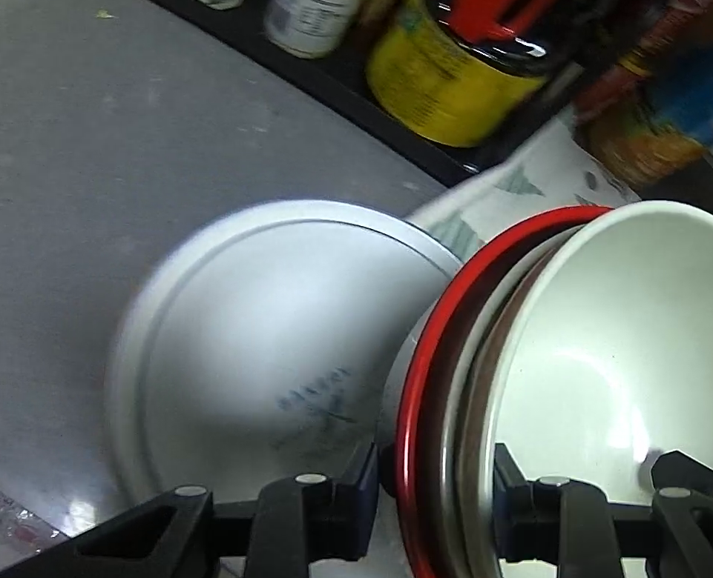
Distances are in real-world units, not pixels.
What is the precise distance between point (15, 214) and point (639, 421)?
0.315 metres

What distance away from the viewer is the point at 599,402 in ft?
0.628

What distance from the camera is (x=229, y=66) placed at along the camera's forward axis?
0.333m

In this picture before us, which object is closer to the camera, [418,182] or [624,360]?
[624,360]

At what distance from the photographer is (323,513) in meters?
0.100

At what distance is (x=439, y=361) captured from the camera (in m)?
0.138

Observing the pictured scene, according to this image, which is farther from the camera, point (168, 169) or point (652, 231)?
point (168, 169)

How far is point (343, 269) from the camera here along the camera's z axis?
0.920 feet

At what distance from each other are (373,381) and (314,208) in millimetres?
91

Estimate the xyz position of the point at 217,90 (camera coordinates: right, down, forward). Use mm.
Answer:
(-89, -124, 322)

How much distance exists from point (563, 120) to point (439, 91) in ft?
0.448

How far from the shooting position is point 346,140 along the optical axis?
0.344 m

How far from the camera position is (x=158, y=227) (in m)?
0.281

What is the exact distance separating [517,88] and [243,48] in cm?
17.7

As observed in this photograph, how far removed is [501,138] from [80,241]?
0.245 metres

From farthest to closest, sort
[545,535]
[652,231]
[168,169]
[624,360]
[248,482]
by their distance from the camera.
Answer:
[168,169] > [248,482] > [624,360] > [652,231] > [545,535]

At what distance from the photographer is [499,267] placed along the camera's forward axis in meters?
0.148

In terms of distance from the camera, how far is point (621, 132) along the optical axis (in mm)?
400

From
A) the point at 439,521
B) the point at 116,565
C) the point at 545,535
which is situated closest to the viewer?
the point at 116,565

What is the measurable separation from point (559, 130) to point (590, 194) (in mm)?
59

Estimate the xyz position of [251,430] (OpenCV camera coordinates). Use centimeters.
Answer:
(-4.7, 6.1, 23.4)

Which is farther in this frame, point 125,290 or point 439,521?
point 125,290

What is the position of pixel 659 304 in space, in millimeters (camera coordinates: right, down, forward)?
(107, 4, 175)
